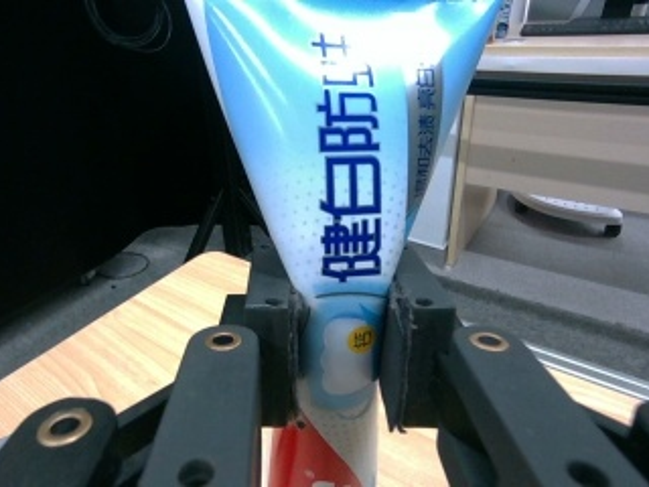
> I'd like the distance from the camera to point [552, 341].
Point [552, 341] sits about 1.27 m away.
> How far from the camera would you say point [301, 179] is?
0.07 m.
> So which is further, point [13, 260] or point [542, 220]?
Point [542, 220] is the farther one.
